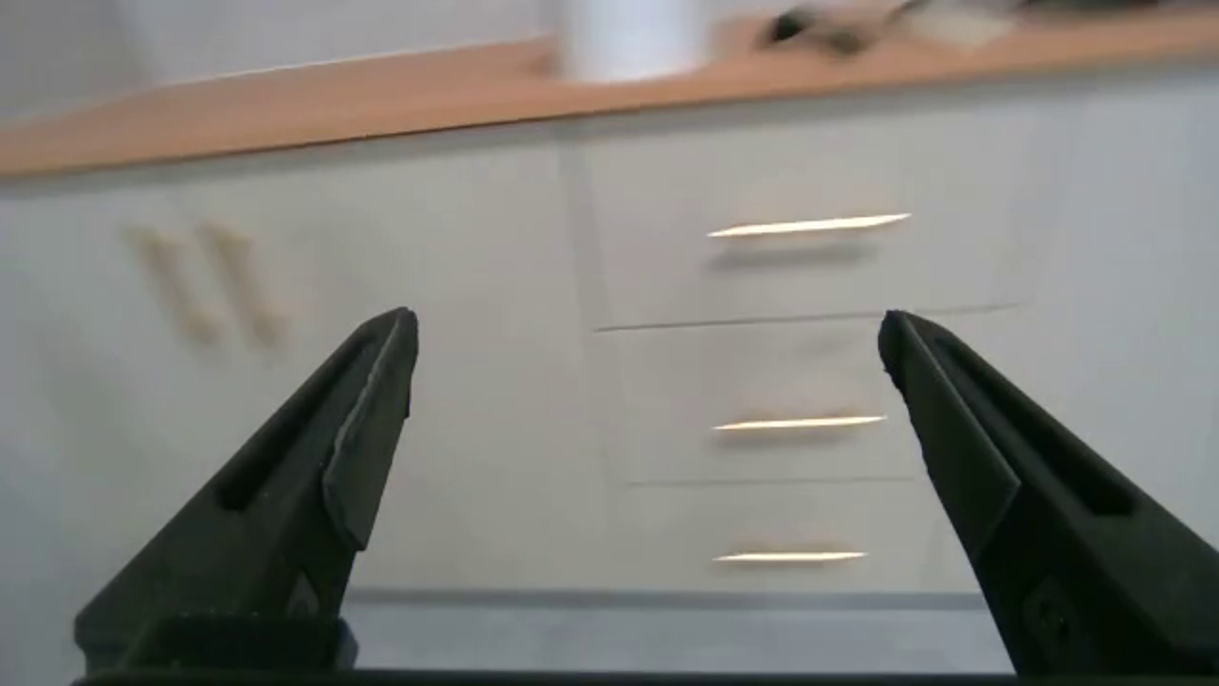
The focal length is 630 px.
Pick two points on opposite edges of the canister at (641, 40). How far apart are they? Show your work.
Physical size ≈ 13.5 cm
Endpoints: (560, 40), (709, 40)
Size in pixels = 709 - 560 = 149 px
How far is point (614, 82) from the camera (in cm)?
52.2
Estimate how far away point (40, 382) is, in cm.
79.3
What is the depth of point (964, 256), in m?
0.593
